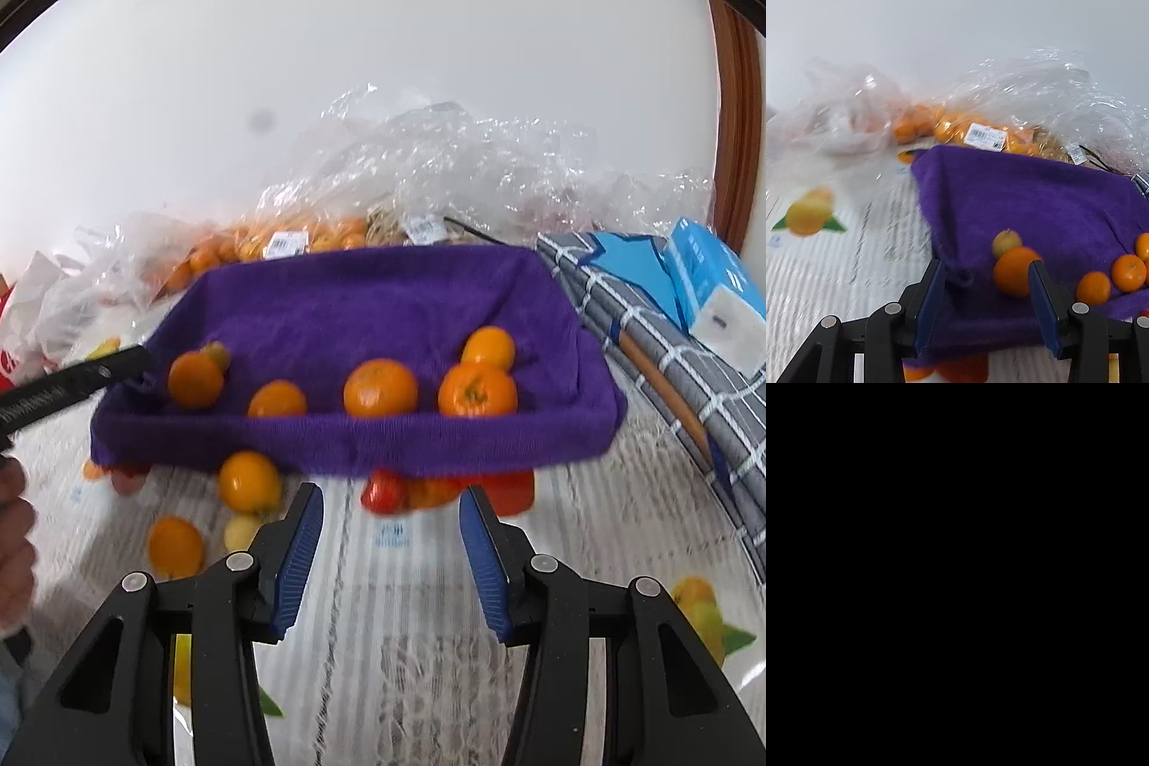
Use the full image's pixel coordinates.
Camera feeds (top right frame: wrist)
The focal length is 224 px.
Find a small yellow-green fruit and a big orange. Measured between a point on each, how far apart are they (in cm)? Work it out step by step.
Small yellow-green fruit: at (1006, 242), depth: about 18.3 cm
Big orange: at (1015, 272), depth: about 15.2 cm
Gap in the image plane: about 1.7 cm
Depth gap = 18.3 - 15.2 = 3.1 cm
Straight-line distance = sqrt(gap in the image plane^2 + depth gap^2) = sqrt(1.7^2 + 3.1^2) = 3.5 cm
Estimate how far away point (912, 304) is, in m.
0.079
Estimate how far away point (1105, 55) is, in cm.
33.6
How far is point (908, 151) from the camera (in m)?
0.289
